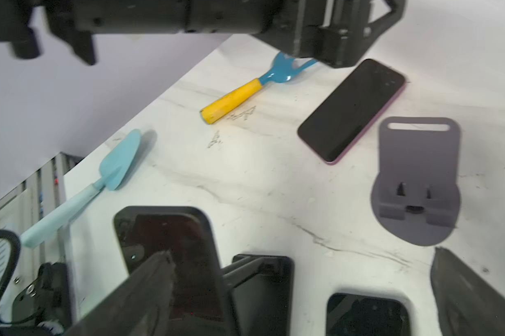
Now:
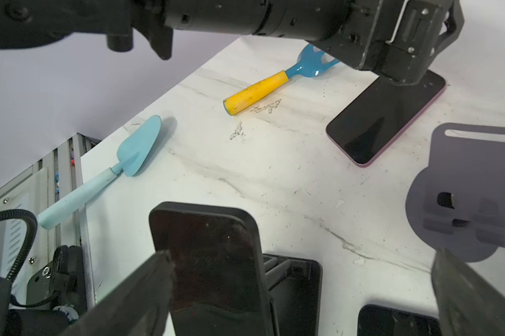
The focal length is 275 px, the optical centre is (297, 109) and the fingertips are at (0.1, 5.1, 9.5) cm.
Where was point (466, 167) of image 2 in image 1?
[411, 157]
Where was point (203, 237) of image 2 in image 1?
[161, 238]
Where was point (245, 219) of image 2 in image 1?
[197, 216]
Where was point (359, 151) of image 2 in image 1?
[327, 149]
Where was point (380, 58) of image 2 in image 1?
[316, 44]
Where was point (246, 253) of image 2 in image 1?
[200, 249]
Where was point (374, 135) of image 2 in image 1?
[341, 134]
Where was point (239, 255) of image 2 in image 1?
[194, 252]
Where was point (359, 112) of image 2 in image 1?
[327, 112]
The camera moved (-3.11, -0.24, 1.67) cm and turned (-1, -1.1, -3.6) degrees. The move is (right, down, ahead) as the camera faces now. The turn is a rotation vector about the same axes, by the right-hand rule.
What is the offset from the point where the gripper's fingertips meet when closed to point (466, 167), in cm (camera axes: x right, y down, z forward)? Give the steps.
Same point in image 1: (411, 157)
Lens distortion: small
Without the rotation = (411, 157) rotated by (1, 1.1, 3.6) degrees = (414, 160)
Parallax in x = 414 - 466 = -52 px
Pixels from centre = 414 - 297 = 117 px
Depth = (focal length × move right - pixels from centre × move ahead) / parallax = (275 × (-3.11) - 117 × 1.67) / (-52) = (-855.25 - 195.39) / (-52) = -1050.64 / (-52) = 20.2 cm
Right of the camera ≈ 12.4 cm
Down from the camera ≈ 3.9 cm
From the fingertips = (right, down, depth) - fingertips = (12.4, 3.9, 20.2) - (0.1, 5.1, 9.5) = (12.3, -1.2, 10.7) cm
Between the fingers? no
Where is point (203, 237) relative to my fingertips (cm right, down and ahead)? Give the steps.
Same point in image 1: (161, 238)
Lens distortion: small
Without the rotation = (161, 238) rotated by (1, 1.1, 3.6) degrees = (161, 223)
Parallax in x = 161 - 203 = -42 px
Pixels from centre = 161 - 297 = -136 px
Depth = (focal length × move right - pixels from centre × move ahead) / parallax = (275 × (-3.11) - (-136) × 1.67) / (-42) = (-855.25 - (-227.12)) / (-42) = -628.13 / (-42) = 15.0 cm
Right of the camera ≈ -5.1 cm
Down from the camera ≈ 6.5 cm
From the fingertips = (right, down, depth) - fingertips = (-5.1, 6.5, 15.0) - (0.1, 5.1, 9.5) = (-5.2, 1.4, 5.5) cm
Between the fingers? no
